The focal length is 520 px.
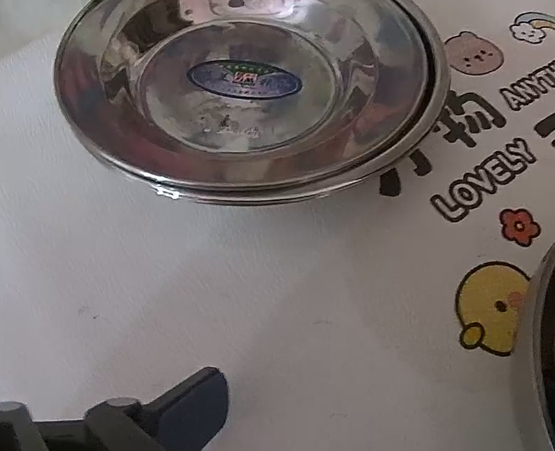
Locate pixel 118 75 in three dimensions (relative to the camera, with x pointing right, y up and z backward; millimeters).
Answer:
(-71, 65, -216)

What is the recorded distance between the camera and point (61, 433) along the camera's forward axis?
0.292 feet

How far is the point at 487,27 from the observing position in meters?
0.279

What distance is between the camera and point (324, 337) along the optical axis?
0.587 feet

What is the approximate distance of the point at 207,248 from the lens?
0.645 ft

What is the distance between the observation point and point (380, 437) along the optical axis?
160 mm

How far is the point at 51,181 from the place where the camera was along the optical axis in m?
0.210

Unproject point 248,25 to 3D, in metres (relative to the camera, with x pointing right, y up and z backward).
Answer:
(-0.017, 0.099, -0.248)

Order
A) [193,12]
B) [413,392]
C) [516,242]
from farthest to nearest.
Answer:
[193,12]
[516,242]
[413,392]

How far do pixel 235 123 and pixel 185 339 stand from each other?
0.297ft

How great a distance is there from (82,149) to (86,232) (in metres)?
0.042

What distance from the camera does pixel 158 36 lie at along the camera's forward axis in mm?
237

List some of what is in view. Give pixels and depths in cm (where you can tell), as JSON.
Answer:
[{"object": "desk", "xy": [235, 300], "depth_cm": 18.6}, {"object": "grey bowl", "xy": [536, 328]}]

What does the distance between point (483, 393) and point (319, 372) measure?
0.059m

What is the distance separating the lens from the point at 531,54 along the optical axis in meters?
0.269

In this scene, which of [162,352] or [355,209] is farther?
[355,209]

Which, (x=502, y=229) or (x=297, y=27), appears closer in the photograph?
(x=502, y=229)

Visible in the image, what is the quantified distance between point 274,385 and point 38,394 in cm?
8.6
